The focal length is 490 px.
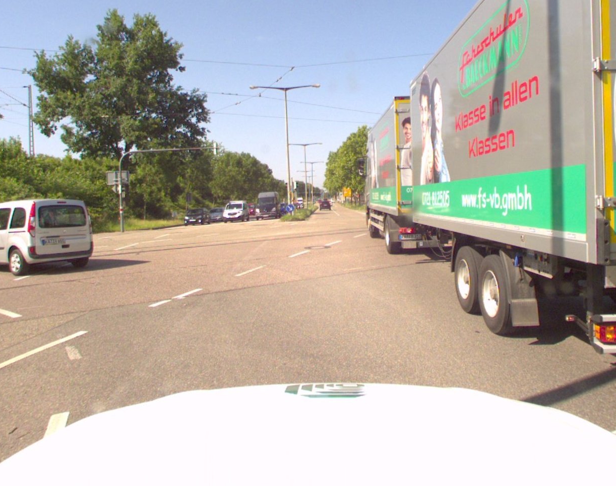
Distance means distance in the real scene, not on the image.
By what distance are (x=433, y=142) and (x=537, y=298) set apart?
3.41 metres

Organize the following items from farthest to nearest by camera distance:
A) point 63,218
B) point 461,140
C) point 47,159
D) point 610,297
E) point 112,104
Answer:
point 47,159 > point 112,104 > point 63,218 > point 461,140 > point 610,297

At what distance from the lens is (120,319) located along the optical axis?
711cm

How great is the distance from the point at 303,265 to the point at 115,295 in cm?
427

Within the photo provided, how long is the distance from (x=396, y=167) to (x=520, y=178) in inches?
245

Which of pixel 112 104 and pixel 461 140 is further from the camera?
pixel 112 104

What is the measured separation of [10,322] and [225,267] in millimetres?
5114

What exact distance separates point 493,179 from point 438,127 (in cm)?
240

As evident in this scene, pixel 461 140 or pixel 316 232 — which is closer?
pixel 461 140

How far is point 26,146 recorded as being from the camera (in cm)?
4973

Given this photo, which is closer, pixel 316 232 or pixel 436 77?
pixel 436 77

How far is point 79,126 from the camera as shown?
4366cm

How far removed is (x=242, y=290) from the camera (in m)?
8.67

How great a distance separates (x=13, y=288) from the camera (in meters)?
10.2

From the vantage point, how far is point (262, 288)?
8.83 metres

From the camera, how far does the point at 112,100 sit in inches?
1932

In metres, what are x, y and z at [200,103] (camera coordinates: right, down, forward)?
(-11.35, -14.70, 51.17)

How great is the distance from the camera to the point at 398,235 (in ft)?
39.9

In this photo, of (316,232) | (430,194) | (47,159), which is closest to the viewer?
(430,194)

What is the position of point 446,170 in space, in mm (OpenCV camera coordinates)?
(1910, -987, 6573)

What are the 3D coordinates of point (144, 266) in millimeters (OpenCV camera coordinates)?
(-4211, 563, 12892)

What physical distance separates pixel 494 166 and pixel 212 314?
4226mm

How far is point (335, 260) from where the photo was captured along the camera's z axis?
12.0 metres
